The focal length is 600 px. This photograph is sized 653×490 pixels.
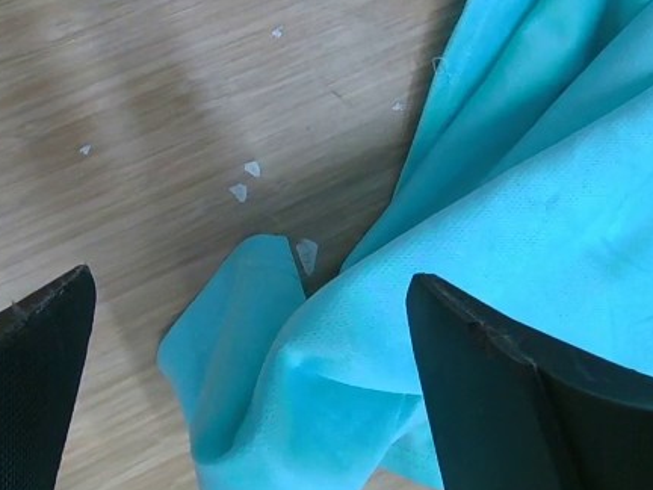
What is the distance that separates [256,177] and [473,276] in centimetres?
8.8

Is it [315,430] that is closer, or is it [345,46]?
[315,430]

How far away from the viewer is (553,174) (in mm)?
209

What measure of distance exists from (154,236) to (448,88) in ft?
0.43

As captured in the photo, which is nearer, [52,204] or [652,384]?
[652,384]

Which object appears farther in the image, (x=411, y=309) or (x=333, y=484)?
(x=333, y=484)

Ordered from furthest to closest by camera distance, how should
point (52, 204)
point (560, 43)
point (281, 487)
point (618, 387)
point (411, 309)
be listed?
point (560, 43) > point (52, 204) > point (281, 487) > point (411, 309) > point (618, 387)

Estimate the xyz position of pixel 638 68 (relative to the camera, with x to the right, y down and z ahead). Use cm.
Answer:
(11.9, -6.8, 23.5)

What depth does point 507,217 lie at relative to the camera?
0.20m

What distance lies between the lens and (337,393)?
0.19 metres

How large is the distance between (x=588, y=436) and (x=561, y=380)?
0.033 ft

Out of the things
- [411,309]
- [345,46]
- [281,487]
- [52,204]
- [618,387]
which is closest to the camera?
[618,387]

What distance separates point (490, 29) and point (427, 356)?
15.7cm

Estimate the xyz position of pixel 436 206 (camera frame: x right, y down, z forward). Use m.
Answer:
(0.044, -0.016, 0.246)

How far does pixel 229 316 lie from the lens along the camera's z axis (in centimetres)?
20.7

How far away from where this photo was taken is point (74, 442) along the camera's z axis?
233 mm

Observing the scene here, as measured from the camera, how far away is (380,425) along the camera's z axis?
0.21 metres

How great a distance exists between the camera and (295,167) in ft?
0.77

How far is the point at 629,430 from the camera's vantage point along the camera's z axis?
6.7cm

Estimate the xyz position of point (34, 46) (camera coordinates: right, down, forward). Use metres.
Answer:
(-0.096, -0.065, 0.182)

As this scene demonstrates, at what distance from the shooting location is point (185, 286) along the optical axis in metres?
0.23

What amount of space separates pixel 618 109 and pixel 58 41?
0.20 metres
